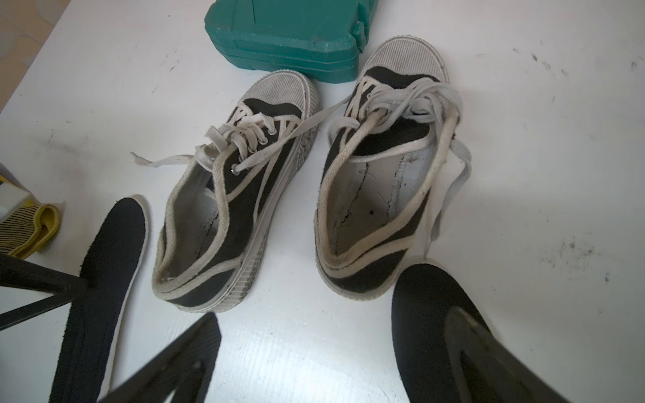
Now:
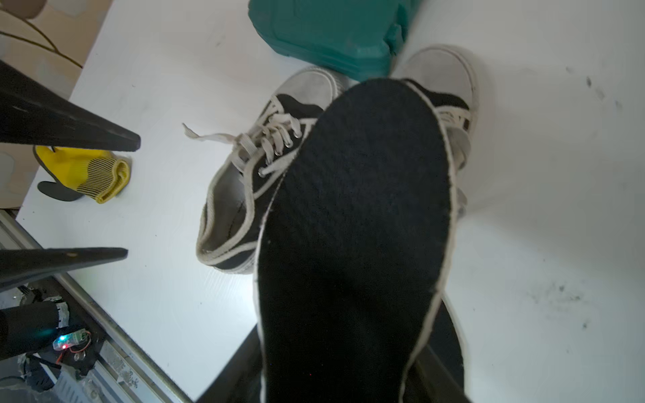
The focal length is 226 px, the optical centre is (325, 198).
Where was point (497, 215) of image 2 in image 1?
[491, 185]
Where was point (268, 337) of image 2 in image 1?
moved
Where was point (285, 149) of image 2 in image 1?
[259, 146]
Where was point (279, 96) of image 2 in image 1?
[246, 101]
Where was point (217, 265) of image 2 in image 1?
[183, 300]
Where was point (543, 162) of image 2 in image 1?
[518, 129]
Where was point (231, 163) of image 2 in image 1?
[196, 165]
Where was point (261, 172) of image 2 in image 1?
[234, 169]
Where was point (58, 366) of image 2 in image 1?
out of view
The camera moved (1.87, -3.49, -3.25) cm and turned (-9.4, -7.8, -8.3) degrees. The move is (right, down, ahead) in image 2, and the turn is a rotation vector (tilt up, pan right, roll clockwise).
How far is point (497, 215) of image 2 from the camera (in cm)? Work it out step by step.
Same point in image 1: (491, 185)
Lens distortion: small
Corrected for the turn = (491, 185) rotated by (9.4, 7.8, 8.3) degrees = (550, 173)
Disparity in x = 550 - 497 = 53 px
Pixels from centre = 550 - 325 = 225 px
Depth = (focal length * move right - pixels from centre * move ahead) / disparity = (226 * 1.87 - 225 * (-3.25)) / 53 = (422.62 - (-731.25)) / 53 = 1153.87 / 53 = 21.8 cm
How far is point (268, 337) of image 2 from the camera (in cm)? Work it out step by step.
Same point in image 1: it moved, so can't triangulate
Depth by eye ≈ 6.9 cm
